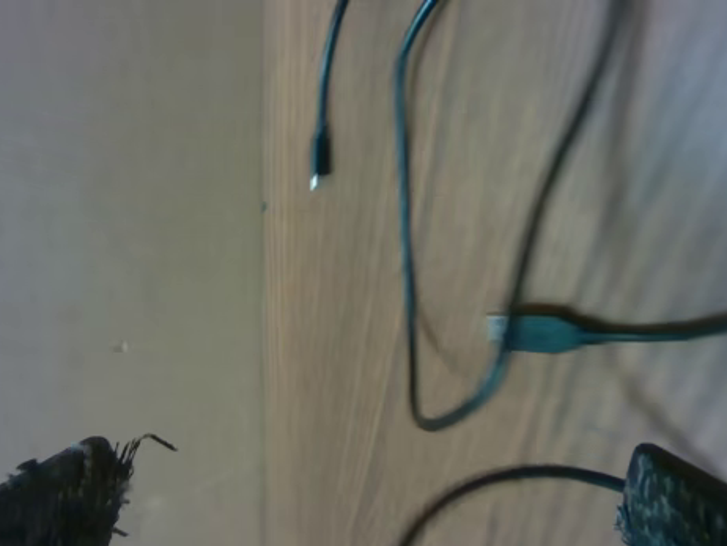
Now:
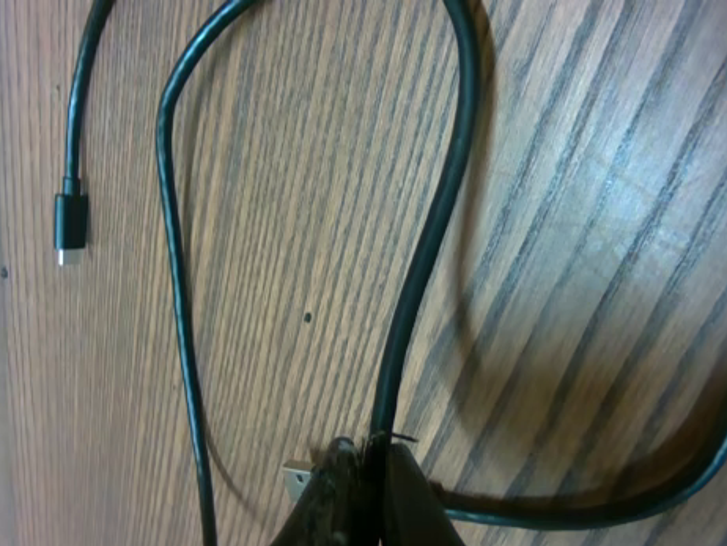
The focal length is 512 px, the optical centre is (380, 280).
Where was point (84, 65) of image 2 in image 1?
[332, 36]
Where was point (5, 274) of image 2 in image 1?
[264, 208]
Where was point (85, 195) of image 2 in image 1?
[330, 136]
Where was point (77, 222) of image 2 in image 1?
[325, 156]
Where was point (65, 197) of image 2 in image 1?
[317, 137]
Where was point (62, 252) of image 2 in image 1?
[315, 177]
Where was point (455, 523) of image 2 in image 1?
[621, 351]
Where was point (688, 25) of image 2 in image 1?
out of view
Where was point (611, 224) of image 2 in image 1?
out of view
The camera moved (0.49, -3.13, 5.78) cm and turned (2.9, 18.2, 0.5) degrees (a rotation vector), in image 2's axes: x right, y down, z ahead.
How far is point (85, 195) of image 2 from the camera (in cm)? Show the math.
In image 1: (330, 136)
Lens distortion: small
Corrected for the turn = (330, 136) rotated by (-2.9, -18.2, -0.5) degrees = (155, 154)
Shift in x = 155 − 85 = 70 px
Pixels from centre = 155 − 380 = -225 px
Depth = (focal length × move right − pixels from centre × move ahead) / shift = (512 × 0.49 − (-225) × 5.78) / 70 = (250.88 − (-1300.5)) / 70 = 1551.38 / 70 = 22.2 cm
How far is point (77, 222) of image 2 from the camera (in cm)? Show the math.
In image 1: (325, 156)
Lens distortion: small
Corrected for the turn = (325, 156) rotated by (-2.9, -18.2, -0.5) degrees = (149, 175)
Shift in x = 149 − 77 = 72 px
Pixels from centre = 149 − 380 = -231 px
Depth = (focal length × move right − pixels from centre × move ahead) / shift = (512 × 0.49 − (-231) × 5.78) / 72 = (250.88 − (-1335.18)) / 72 = 1586.06 / 72 = 22.0 cm
